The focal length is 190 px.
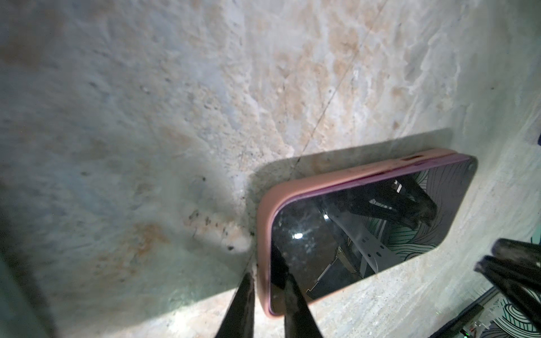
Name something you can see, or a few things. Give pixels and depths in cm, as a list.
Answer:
- pink phone case (322, 182): 8.4 cm

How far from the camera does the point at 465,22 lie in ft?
0.342

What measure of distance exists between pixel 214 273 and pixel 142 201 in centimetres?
4.6

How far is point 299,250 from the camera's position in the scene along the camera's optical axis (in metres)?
0.091

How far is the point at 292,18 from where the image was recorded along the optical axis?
67mm

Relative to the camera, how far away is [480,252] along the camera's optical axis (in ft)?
0.890

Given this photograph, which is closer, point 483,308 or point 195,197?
point 195,197

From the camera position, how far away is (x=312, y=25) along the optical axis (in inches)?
2.78

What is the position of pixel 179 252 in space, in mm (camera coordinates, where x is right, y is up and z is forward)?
(-36, -30, 78)

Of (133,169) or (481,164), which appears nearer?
(133,169)

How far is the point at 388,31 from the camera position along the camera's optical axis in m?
0.085

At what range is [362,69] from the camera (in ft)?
0.283

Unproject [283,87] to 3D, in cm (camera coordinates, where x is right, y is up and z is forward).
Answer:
(0.6, 3.1, 7.4)

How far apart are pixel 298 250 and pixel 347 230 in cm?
3.0

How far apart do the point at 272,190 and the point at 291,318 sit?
0.145 ft

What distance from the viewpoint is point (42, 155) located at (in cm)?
5.2

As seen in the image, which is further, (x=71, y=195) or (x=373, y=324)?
(x=373, y=324)
